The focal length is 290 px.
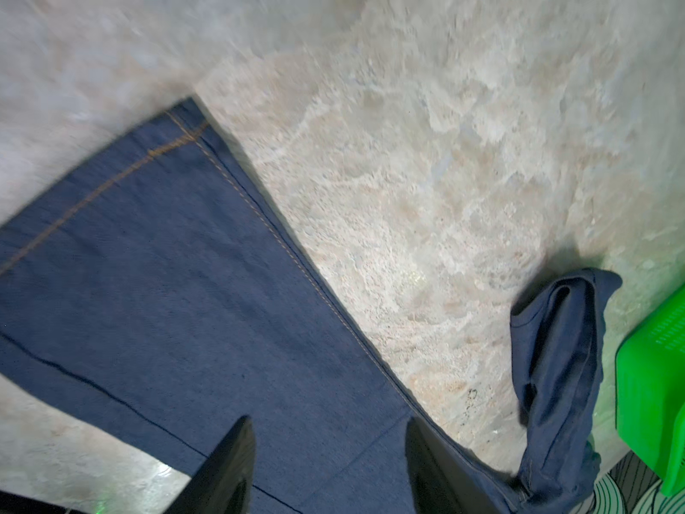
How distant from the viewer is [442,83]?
198mm

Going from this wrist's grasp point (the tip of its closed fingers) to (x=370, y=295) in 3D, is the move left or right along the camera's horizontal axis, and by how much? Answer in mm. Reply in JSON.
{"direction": "right", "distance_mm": 27}

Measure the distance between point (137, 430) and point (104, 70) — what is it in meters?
0.205

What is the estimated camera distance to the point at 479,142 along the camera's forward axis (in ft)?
0.742

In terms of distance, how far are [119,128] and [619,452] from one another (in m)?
1.030

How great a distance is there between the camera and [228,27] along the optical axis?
0.467 feet

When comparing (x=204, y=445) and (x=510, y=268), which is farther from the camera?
(x=510, y=268)

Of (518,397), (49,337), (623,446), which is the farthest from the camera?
(623,446)

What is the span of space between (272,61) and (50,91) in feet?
0.331

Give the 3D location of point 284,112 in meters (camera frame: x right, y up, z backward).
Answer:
(-0.034, 0.077, -0.165)

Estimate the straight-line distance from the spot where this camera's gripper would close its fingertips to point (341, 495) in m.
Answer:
0.291

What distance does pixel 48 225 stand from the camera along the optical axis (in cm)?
13.6

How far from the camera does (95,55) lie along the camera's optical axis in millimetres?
126

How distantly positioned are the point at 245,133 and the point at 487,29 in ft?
0.563

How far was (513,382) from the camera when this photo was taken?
365mm

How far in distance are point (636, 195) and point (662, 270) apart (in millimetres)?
178

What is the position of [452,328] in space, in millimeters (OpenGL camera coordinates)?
(108, -67, -290)

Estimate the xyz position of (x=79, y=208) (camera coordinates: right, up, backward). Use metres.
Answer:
(-0.131, 0.022, -0.138)

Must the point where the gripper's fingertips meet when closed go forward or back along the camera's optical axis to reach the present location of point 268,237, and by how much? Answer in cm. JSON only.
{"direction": "forward", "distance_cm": 9.1}

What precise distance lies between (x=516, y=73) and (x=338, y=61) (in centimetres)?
14.0

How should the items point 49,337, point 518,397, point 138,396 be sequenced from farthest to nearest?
point 518,397 > point 138,396 > point 49,337

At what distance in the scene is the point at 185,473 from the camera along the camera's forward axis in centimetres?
21.9

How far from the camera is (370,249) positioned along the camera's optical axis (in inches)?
8.66

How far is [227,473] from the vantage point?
67mm

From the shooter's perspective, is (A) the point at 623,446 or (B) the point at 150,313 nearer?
(B) the point at 150,313

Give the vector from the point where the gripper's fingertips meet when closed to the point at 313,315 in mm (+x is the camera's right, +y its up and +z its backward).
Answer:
(-17, 11, -125)
